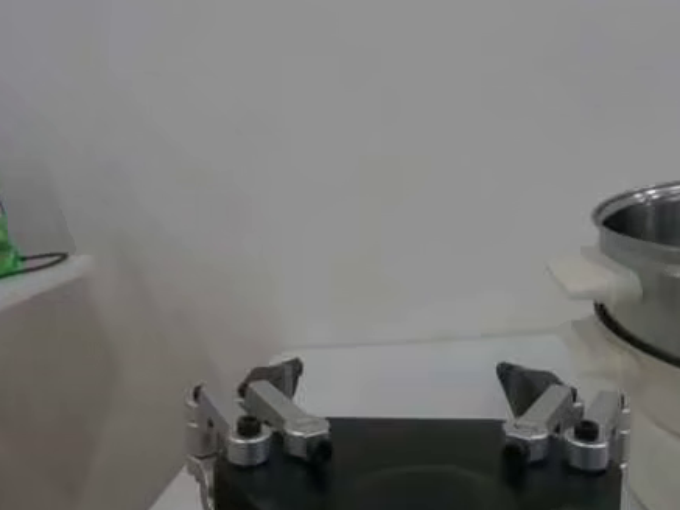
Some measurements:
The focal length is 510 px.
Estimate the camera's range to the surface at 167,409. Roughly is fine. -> 89 cm
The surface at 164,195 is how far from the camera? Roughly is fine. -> 77 cm
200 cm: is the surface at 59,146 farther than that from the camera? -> no
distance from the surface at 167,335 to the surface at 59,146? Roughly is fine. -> 33 cm
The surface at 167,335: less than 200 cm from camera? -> yes
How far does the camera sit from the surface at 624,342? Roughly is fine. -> 32 cm
